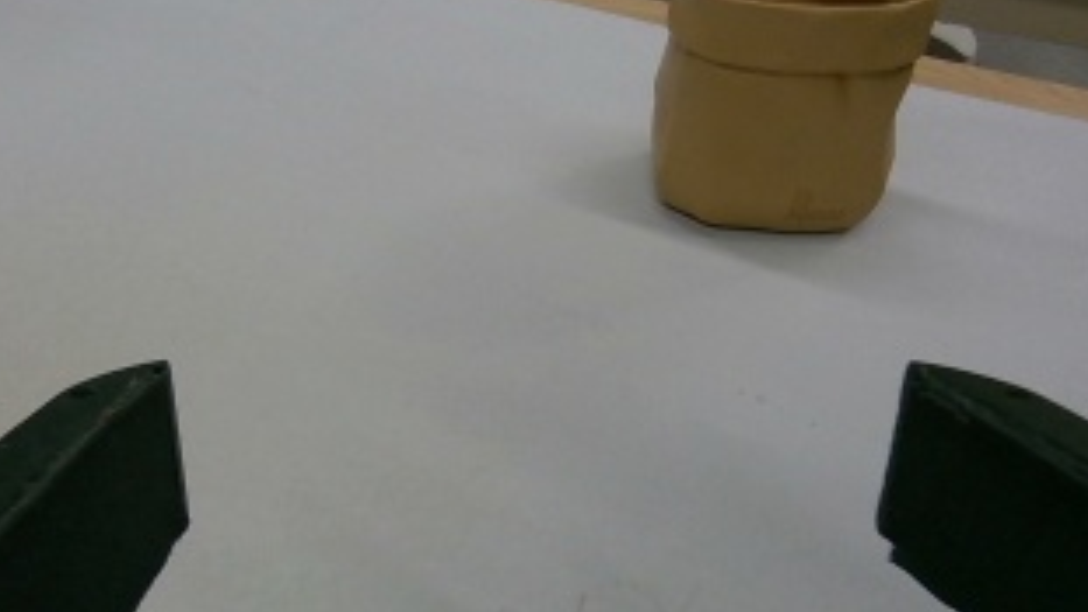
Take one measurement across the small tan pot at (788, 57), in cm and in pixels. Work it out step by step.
Real span ≈ 7.1 cm
Opposite edges: (662, 67), (897, 104)
Apparent span = sqrt((897 - 662)^2 + (104 - 67)^2) = 238 px
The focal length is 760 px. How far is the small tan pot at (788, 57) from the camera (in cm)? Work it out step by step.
Depth = focal length * real span / apparent span = 760 * 7.1 / 238 = 22.7 cm
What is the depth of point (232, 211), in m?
0.27
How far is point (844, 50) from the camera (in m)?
0.21
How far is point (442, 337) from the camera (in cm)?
22.0
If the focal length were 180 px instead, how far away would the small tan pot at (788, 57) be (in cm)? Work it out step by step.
Depth = focal length * real span / apparent span = 180 * 7.1 / 238 = 5.4 cm
